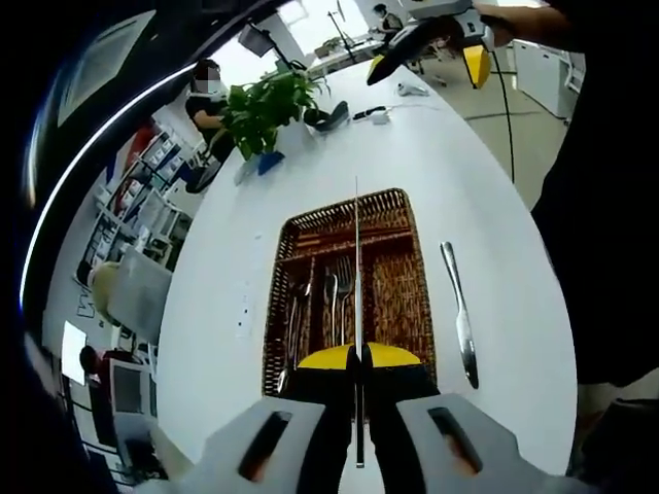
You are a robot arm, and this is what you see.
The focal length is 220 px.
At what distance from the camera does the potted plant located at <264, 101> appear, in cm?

46.7

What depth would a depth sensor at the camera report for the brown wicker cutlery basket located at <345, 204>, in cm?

39.3

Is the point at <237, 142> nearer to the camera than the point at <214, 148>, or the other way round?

point at <237, 142>

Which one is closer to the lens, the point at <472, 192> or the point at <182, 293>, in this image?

point at <472, 192>

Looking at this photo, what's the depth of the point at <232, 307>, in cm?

45.6

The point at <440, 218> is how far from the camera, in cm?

35.1

